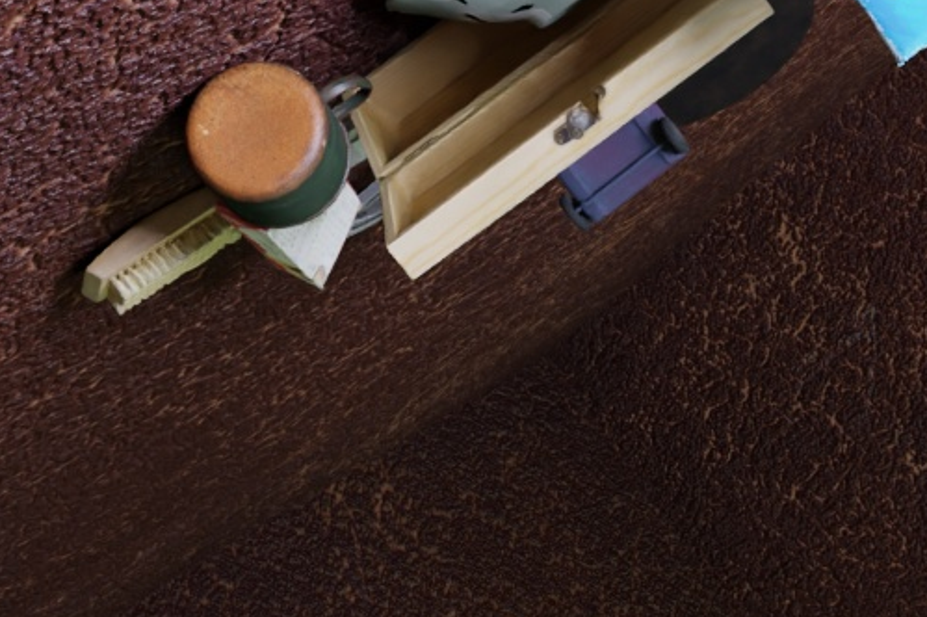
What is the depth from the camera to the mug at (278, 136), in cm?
98.3
